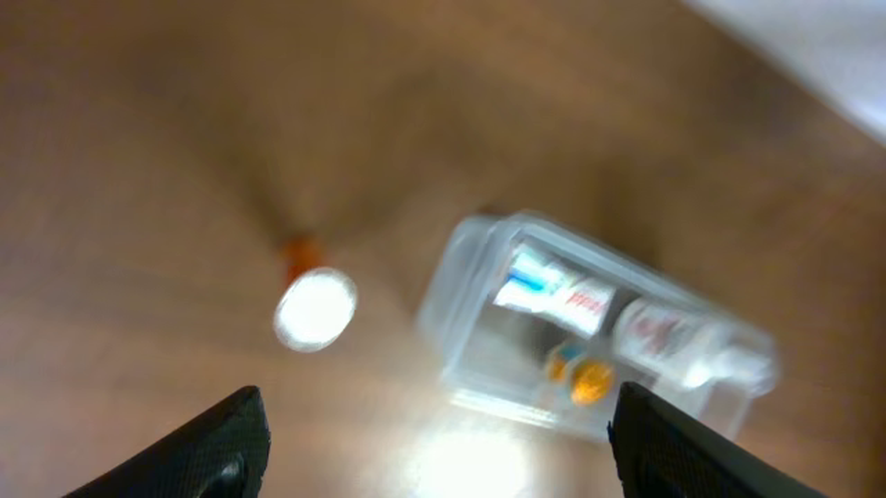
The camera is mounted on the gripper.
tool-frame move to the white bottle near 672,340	203 mm to the right; 175 mm down; 251 mm forward.
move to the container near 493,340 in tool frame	46 mm to the right; 189 mm down; 269 mm forward.
